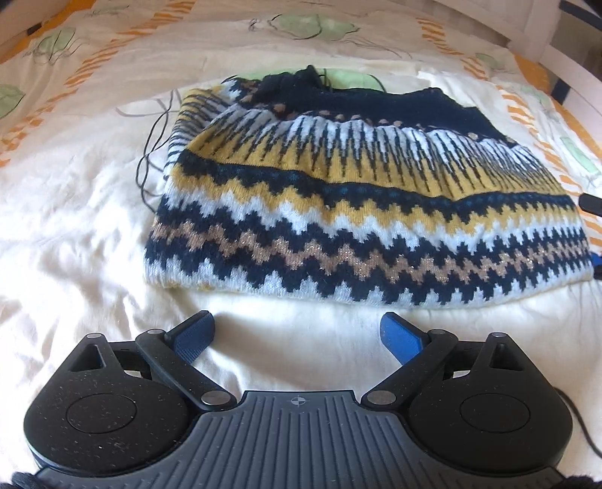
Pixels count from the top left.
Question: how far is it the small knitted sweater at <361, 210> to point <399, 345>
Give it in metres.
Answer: That's roughly 0.083 metres.

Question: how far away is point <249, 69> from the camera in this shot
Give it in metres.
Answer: Looks like 0.316 metres.

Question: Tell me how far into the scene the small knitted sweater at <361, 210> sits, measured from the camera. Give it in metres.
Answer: The depth is 0.162 metres.

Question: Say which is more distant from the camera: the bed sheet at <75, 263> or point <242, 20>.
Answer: Point <242, 20> lies farther out.

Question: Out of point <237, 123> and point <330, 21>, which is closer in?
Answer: Closer: point <237, 123>

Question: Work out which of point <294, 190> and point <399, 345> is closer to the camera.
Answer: Pretty sure it's point <399, 345>.

